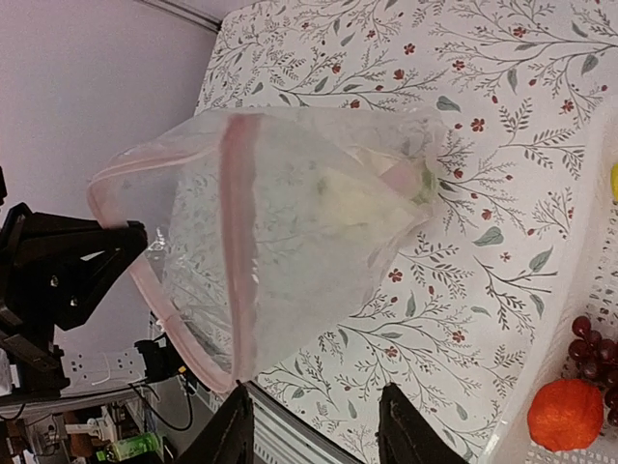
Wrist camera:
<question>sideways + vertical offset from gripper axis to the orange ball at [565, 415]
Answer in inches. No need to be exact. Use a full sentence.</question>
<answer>In the gripper's frame, pointing the fingers straight at the orange ball at [565, 415] calls for a shift of 9 in right and 5 in down.</answer>
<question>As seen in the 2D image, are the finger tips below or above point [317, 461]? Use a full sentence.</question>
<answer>In the 2D image, the finger tips are above point [317, 461].</answer>
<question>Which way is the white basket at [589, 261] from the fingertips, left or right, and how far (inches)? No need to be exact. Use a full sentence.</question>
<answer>The arm's lateral step to align the jaws with the white basket at [589, 261] is 11 in right.</answer>
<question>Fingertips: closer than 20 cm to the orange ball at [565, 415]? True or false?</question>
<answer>False</answer>
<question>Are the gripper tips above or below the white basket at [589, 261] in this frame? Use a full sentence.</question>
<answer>In the frame, the gripper tips are below the white basket at [589, 261].</answer>
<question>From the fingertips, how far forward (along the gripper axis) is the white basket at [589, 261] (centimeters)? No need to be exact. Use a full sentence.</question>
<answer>In the gripper's forward direction, the gap from the tips to the white basket at [589, 261] measures 14 cm.</answer>
